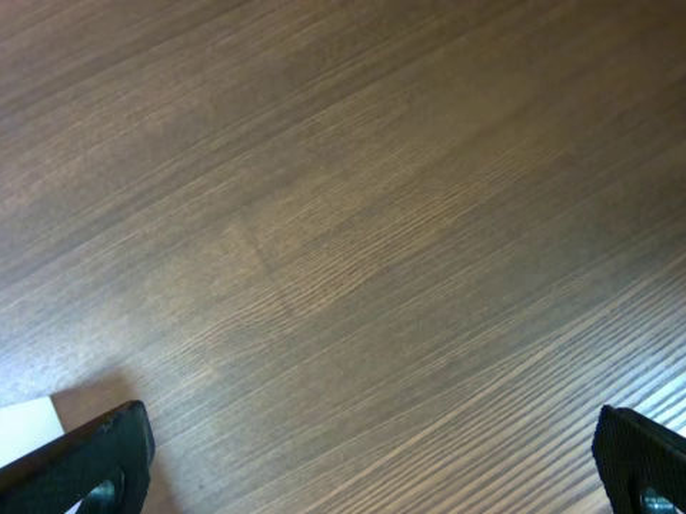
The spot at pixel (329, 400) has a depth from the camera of 35.9 cm.
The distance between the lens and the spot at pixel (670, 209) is 35.5 cm.
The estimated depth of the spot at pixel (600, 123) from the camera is 37.0 cm.
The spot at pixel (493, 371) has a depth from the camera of 35.0 cm.
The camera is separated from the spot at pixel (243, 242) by 38.3 cm.
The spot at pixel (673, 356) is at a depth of 33.9 cm.
